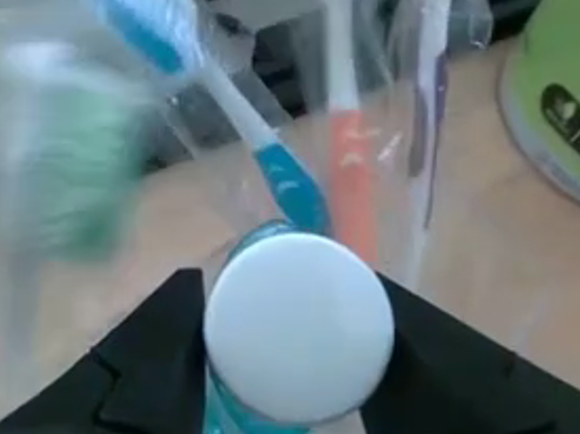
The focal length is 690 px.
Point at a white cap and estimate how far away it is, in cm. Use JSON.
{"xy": [300, 329], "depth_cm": 8.4}
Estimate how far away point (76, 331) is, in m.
0.241
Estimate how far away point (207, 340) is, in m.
0.085
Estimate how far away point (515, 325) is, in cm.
24.8
